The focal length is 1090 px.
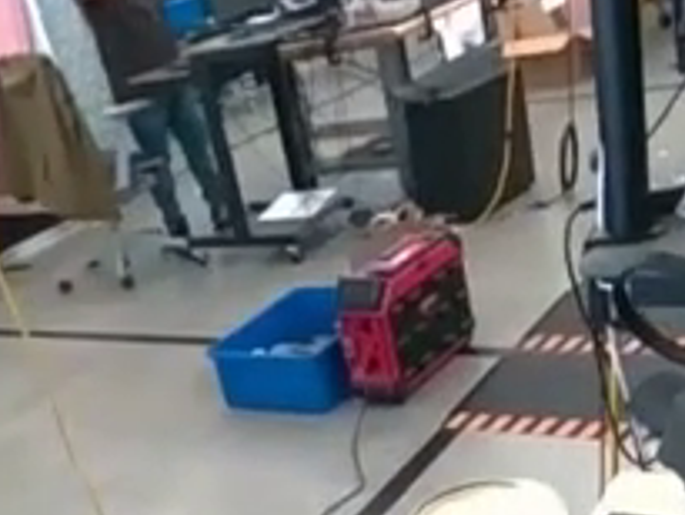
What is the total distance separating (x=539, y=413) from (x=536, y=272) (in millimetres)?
1098

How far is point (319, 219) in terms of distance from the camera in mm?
4878

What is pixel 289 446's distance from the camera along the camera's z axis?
10.317 feet

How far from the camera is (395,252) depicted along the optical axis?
3340 mm

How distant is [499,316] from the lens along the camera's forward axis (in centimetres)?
373.8

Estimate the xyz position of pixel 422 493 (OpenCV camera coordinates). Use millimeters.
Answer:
(200, 603, 2748)

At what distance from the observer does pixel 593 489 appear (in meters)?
2.599

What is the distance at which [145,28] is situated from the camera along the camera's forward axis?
4748 millimetres

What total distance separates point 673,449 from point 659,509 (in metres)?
0.508

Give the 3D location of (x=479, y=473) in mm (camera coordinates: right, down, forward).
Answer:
(347, 558, 2791)

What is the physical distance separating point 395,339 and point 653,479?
7.336 feet

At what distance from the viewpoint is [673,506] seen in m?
0.962

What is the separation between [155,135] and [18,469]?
6.890ft

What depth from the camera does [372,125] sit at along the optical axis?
219.15 inches

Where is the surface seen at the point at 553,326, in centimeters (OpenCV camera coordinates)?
(66.4, 22.9, 355.8)

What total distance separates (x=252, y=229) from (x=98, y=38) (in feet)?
3.499

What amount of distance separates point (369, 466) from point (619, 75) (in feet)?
6.367

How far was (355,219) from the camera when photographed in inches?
194.59
